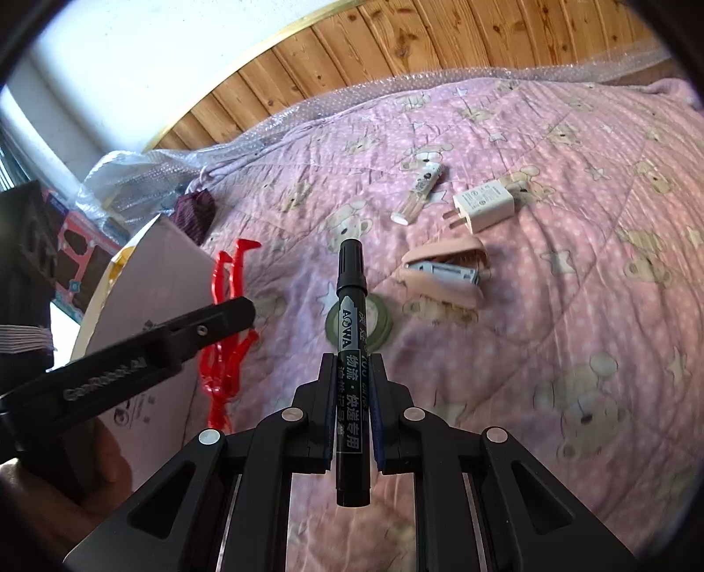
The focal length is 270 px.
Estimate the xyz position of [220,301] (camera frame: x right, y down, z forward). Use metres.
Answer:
(-0.078, 0.006, 0.152)

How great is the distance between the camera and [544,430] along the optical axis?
0.336 ft

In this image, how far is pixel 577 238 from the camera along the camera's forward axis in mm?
144

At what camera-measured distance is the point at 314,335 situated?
208 millimetres

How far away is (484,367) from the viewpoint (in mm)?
139

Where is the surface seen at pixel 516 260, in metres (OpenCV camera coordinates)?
(0.117, -0.022, 0.162)

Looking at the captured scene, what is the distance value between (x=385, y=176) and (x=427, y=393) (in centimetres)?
23.2

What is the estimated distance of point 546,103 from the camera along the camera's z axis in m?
0.238

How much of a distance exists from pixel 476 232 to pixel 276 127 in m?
0.497

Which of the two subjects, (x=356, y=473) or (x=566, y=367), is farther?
(x=566, y=367)

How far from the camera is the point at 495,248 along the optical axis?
17.5cm

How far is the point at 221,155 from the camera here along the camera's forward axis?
543 mm

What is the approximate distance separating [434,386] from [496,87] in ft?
1.542

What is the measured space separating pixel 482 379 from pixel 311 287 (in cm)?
15.8

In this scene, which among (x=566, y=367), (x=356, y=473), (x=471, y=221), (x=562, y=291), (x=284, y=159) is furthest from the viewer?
(x=284, y=159)

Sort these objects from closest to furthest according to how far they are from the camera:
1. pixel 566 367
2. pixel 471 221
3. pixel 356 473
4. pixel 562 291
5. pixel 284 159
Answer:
pixel 356 473 → pixel 566 367 → pixel 562 291 → pixel 471 221 → pixel 284 159

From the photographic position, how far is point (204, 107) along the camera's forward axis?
46.5 cm

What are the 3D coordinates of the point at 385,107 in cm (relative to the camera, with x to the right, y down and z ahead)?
(6.5, -32.4, 39.6)

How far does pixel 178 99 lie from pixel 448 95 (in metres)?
0.609

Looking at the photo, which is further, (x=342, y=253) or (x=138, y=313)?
(x=138, y=313)

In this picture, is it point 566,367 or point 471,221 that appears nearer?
point 566,367

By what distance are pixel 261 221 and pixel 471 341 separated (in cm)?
31.2

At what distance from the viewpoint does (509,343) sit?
13.8 centimetres
